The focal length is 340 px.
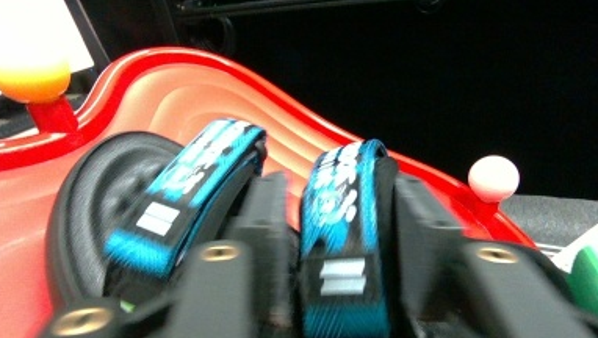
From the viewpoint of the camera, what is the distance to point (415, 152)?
1.44 meters

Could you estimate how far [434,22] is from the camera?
3.729 feet

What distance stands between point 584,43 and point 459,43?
1.186ft

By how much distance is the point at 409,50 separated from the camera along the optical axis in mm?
1213

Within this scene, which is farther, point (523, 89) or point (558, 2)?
point (523, 89)

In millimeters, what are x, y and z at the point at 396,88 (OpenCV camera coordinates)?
(378, -311, 1305)

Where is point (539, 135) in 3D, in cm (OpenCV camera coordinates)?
(89.0, -12.5, 122.9)

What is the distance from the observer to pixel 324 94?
1.42m

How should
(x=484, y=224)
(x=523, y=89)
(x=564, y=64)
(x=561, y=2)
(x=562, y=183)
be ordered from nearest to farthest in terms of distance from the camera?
(x=484, y=224) → (x=561, y=2) → (x=564, y=64) → (x=523, y=89) → (x=562, y=183)

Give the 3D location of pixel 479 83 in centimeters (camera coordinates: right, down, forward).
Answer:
(64.7, -30.6, 120.0)

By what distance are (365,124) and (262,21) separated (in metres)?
0.58

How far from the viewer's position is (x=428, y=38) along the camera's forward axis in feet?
3.84

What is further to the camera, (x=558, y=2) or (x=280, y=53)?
(x=280, y=53)

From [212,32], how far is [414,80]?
832 millimetres

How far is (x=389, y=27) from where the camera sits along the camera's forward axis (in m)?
1.19

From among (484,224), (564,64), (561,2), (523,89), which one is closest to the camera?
(484,224)

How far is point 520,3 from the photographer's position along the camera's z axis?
3.388ft

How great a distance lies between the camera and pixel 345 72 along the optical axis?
4.384 ft

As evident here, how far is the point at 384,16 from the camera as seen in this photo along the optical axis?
117.4 cm

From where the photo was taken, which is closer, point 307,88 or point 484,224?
point 484,224

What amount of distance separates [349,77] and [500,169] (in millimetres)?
1175

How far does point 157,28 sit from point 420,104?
3.570ft

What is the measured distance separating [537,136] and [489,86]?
27.5 centimetres
